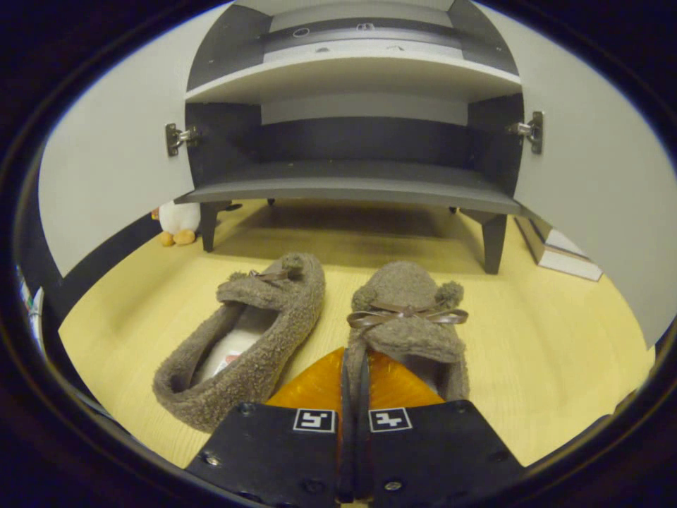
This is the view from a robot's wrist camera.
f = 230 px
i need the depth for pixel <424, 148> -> Looks like 391 millimetres.
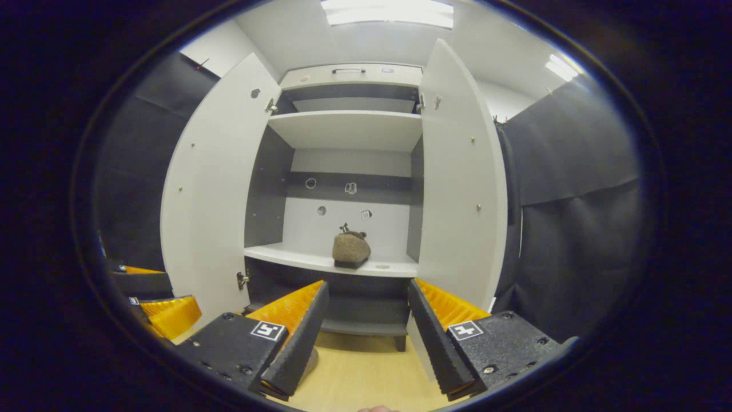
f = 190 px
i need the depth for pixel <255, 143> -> Looks like 415 millimetres.
